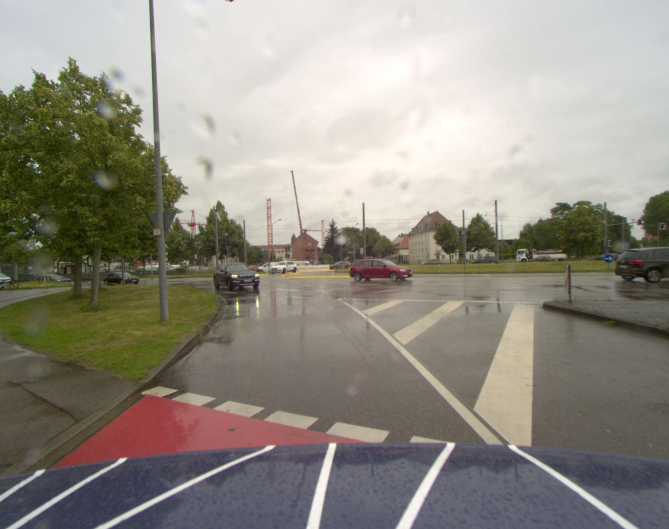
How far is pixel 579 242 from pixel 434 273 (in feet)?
215

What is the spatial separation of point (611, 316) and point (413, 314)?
4.66 m

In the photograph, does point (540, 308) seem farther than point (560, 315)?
Yes

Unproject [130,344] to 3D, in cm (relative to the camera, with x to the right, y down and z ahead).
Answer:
(-440, 173, 752)

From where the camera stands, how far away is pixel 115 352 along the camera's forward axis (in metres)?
6.83

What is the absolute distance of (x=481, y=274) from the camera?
978 inches

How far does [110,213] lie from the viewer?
1259 centimetres

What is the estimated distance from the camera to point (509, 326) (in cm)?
781

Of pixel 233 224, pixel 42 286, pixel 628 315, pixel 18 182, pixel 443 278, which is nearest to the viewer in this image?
pixel 628 315

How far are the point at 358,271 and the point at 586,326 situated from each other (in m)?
16.3

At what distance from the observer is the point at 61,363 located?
630 cm

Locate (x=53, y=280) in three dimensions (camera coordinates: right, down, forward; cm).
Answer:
(-3193, 182, 3955)

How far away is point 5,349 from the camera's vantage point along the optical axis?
7.50 metres

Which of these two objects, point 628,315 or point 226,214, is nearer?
point 628,315

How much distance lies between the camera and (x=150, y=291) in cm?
2407

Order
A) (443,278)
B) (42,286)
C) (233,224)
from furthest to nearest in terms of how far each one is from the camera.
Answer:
(233,224) > (42,286) > (443,278)

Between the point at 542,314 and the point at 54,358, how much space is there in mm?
11513

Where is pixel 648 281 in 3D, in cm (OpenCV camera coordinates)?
(1385, 74, 1552)

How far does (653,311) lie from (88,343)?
44.1 ft

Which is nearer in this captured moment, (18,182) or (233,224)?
(18,182)

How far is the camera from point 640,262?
1568 cm

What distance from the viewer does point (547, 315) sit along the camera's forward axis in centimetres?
913

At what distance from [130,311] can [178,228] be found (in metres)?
67.3
